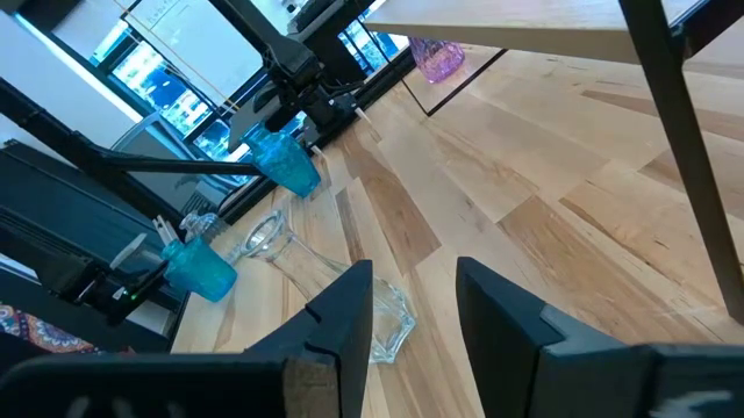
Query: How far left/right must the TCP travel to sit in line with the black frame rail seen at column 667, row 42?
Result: 60 millimetres to the right
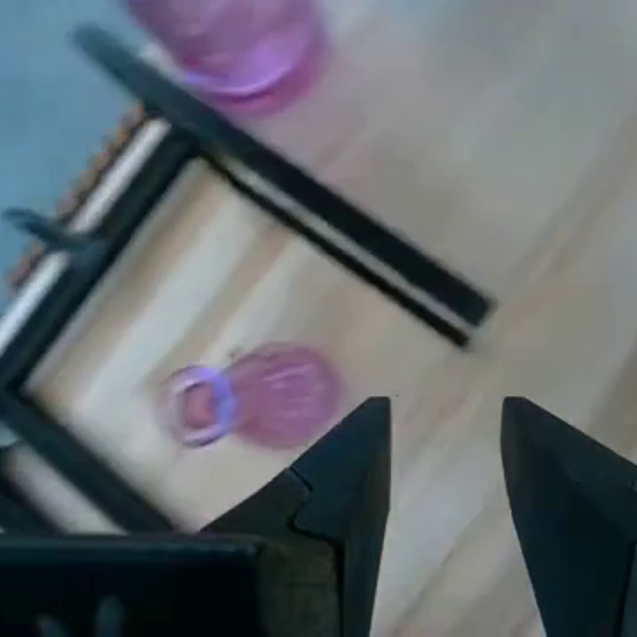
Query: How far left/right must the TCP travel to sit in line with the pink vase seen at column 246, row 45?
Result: 67 millimetres to the left
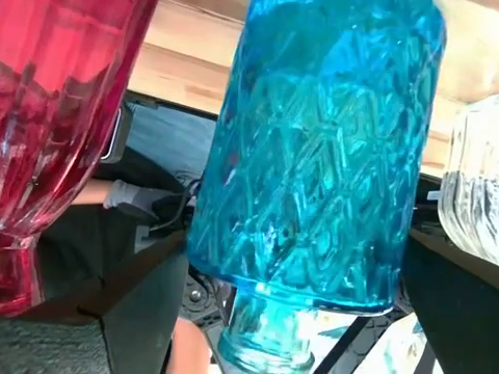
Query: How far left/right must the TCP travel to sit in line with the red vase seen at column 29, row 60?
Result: 68 millimetres to the left
